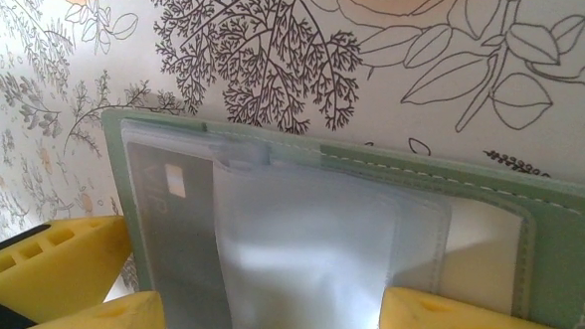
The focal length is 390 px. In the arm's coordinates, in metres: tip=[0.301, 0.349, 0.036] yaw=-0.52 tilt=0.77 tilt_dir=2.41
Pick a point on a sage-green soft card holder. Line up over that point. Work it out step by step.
Sage-green soft card holder: pixel (548, 278)
Where the gripper would land: (312, 281)
Error right in the picture ≈ 0.048 m
Error up in the picture ≈ 0.018 m
Picture right, in the arm's axes = (cos(yaw), sin(yaw)) = (cos(-0.52), sin(-0.52)) = (0.868, -0.497)
Picture up, in the arm's axes = (-sin(yaw), cos(yaw)) = (0.497, 0.868)
Move = error right · picture right + error up · picture up = 0.048 · (0.868, -0.497) + 0.018 · (0.497, 0.868) = (0.051, -0.008) m
Goal = tip + move = (0.301, 0.349) + (0.051, -0.008) = (0.352, 0.341) m
Length of the move = √(0.051² + (-0.008)²) = 0.052 m
Lined up already (within 0.02 m)? 0.052 ≥ 0.02, so no
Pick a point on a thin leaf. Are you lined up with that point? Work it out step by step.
Thin leaf: pixel (530, 41)
Where the gripper would land: (312, 281)
Error right in the picture ≈ 0.039 m
Error up in the picture ≈ 0.060 m
Picture right, in the arm's axes = (cos(yaw), sin(yaw)) = (cos(-0.52), sin(-0.52)) = (0.868, -0.497)
Picture up, in the arm's axes = (-sin(yaw), cos(yaw)) = (0.497, 0.868)
Move = error right · picture right + error up · picture up = 0.039 · (0.868, -0.497) + 0.060 · (0.497, 0.868) = (0.064, 0.033) m
Goal = tip + move = (0.301, 0.349) + (0.064, 0.033) = (0.365, 0.382) m
Length of the move = √(0.064² + 0.033²) = 0.072 m
Lined up (within 0.02 m)? 0.072 ≥ 0.02, so no
